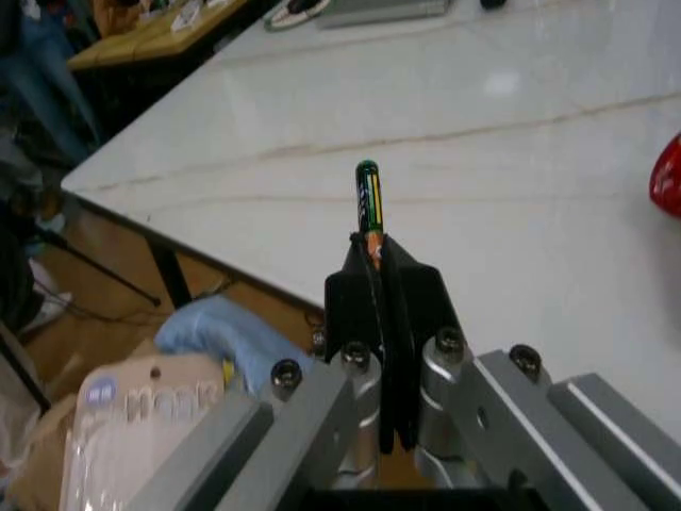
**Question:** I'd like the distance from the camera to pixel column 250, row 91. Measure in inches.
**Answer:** 26.1 inches

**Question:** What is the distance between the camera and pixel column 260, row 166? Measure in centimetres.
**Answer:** 48.4 centimetres

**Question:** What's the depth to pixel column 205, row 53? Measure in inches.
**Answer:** 52.2 inches

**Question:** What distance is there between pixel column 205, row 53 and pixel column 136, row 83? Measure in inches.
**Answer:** 23.7 inches

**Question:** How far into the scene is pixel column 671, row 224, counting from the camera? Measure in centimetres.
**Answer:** 25.8 centimetres

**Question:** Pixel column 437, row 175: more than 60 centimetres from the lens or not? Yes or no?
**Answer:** no

